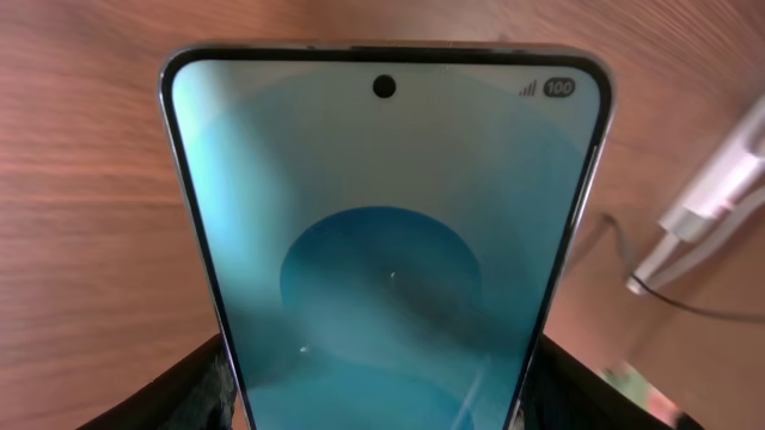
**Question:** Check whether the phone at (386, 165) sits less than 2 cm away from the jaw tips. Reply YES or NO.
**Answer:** NO

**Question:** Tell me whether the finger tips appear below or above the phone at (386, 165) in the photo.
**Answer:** below

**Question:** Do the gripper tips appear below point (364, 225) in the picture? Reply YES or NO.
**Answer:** YES

